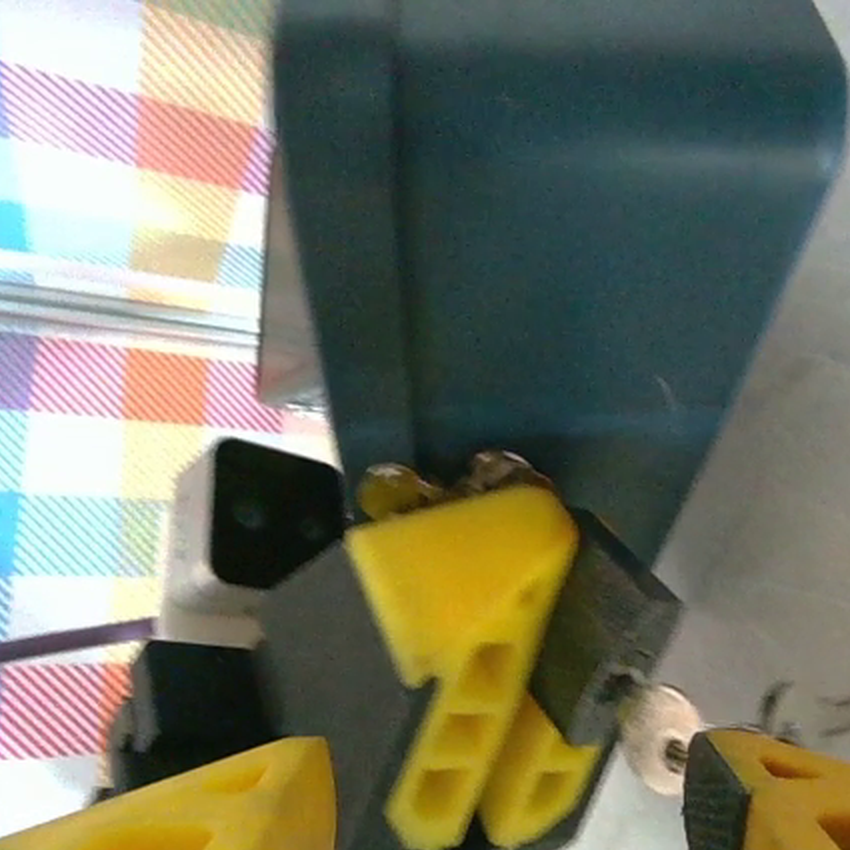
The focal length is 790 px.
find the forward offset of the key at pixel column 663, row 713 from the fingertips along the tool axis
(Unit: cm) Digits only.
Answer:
2.5
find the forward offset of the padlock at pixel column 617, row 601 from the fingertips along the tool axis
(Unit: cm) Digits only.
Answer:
3.8
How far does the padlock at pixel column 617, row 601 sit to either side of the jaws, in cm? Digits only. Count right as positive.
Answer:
1.8
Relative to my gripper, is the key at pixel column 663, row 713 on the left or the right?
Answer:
right
